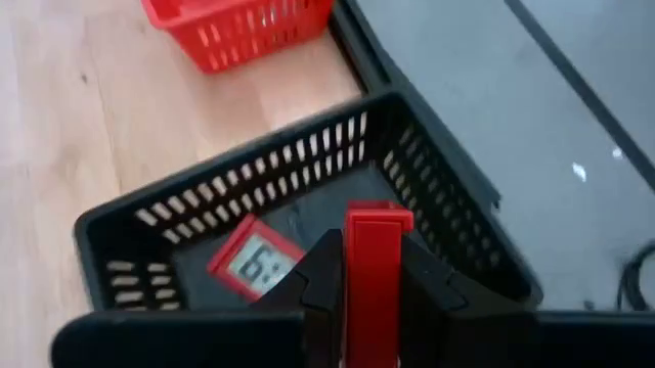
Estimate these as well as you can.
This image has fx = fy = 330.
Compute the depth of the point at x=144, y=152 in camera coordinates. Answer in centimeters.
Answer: Depth: 19 centimeters.
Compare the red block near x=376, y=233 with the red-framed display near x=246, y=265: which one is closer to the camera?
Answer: Should be the red block.
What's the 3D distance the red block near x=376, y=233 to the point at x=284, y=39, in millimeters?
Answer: approx 174 millimeters
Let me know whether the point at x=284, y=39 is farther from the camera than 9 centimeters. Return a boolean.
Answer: true
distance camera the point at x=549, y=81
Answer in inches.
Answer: Its depth is about 37 inches.
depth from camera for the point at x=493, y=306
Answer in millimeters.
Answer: Around 61 millimeters.
